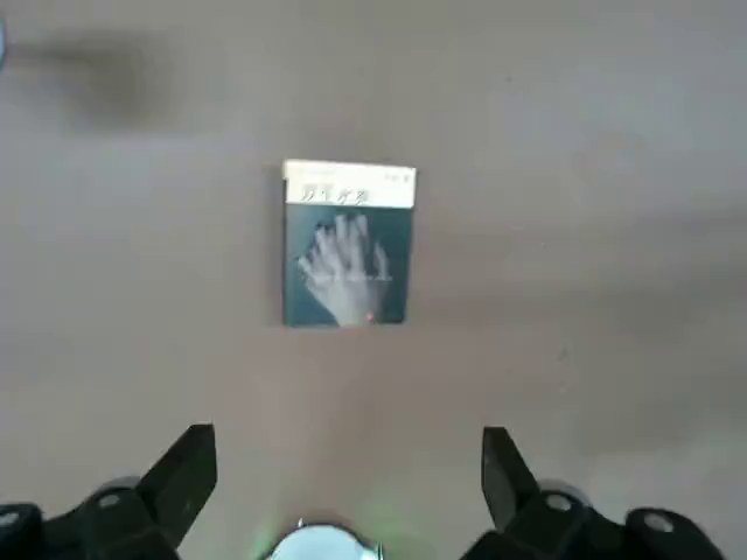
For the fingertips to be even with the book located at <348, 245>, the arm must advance 438 millimeters.
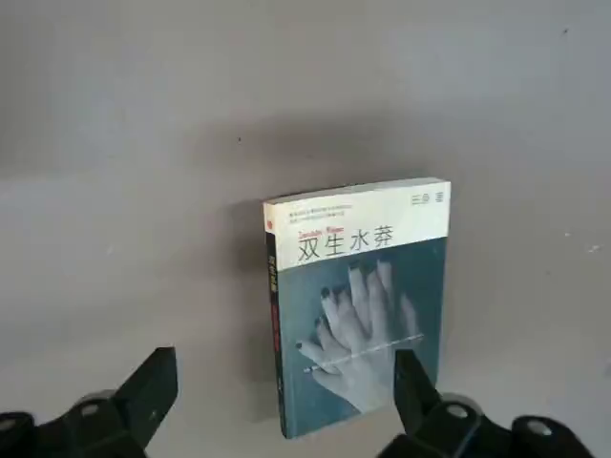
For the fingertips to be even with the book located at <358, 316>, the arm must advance 160 millimeters.
